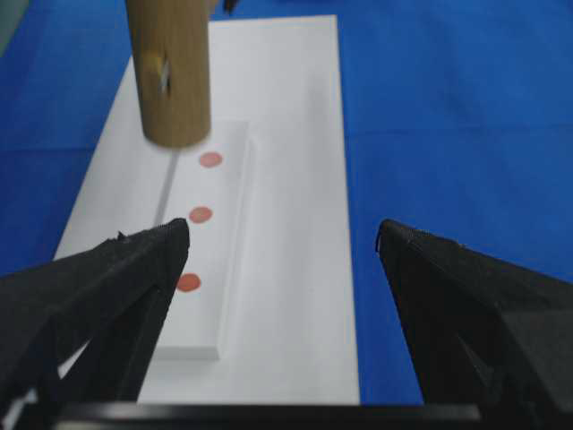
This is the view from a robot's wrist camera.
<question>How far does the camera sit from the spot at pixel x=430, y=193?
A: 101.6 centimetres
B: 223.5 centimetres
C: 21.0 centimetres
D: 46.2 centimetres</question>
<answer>D</answer>
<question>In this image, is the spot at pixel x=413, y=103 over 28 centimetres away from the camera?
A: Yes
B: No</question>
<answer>A</answer>
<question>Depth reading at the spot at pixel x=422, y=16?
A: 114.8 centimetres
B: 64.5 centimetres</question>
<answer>B</answer>
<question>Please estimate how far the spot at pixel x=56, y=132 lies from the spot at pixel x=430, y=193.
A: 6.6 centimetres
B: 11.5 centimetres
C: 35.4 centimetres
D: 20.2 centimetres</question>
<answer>C</answer>
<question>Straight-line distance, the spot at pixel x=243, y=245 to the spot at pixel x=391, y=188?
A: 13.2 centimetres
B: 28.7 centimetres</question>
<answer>A</answer>
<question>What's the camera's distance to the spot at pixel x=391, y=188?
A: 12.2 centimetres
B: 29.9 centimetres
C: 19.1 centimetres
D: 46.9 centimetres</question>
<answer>D</answer>
